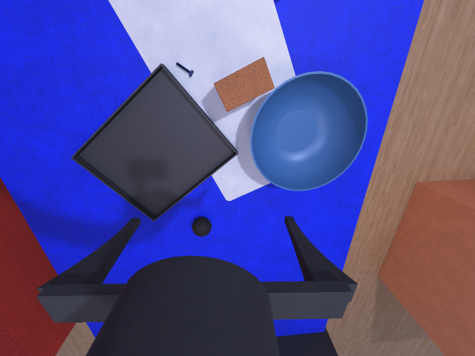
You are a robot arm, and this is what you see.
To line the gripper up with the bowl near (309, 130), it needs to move 14.9cm right.
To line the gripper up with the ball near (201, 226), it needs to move 5.1cm left.
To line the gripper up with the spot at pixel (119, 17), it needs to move 14.2cm left.
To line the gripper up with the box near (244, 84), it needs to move 2.9cm right.
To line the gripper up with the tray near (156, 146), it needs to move 12.2cm left.
